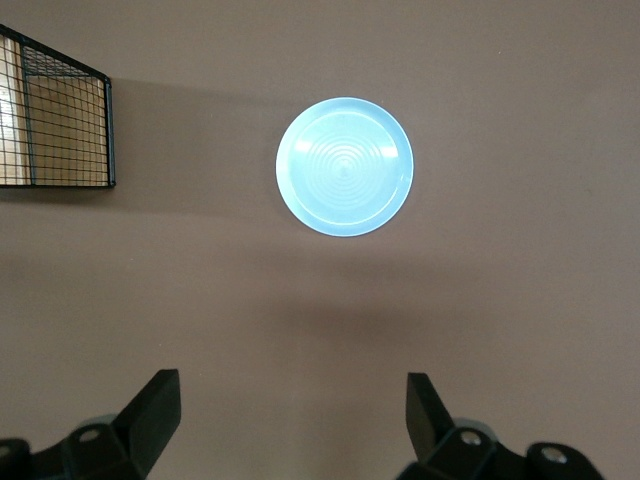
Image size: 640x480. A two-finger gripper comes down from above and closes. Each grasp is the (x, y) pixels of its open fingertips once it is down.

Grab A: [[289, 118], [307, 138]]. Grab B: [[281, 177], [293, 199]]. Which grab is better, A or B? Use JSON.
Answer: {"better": "A", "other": "too_narrow"}

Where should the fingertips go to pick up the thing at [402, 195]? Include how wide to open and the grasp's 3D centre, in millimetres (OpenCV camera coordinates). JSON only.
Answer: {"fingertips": [[369, 198], [399, 228]], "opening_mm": 60, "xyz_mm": [86, -39, 542]}

